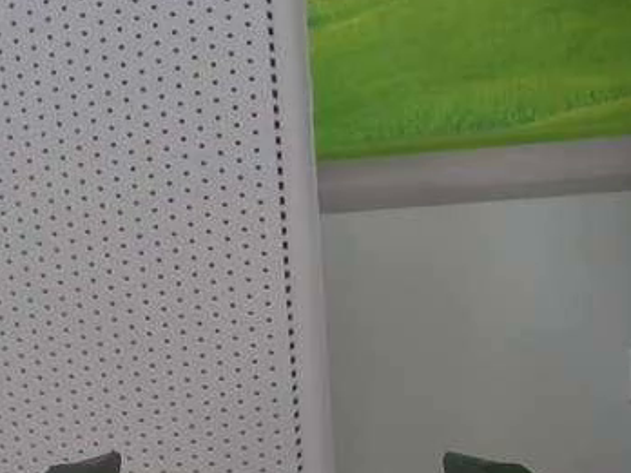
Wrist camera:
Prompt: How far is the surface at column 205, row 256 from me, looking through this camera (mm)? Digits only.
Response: 671

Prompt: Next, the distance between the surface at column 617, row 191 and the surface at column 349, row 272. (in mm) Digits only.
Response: 432

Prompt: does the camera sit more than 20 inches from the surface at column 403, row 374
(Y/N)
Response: Y

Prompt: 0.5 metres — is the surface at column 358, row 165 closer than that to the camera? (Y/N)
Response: N

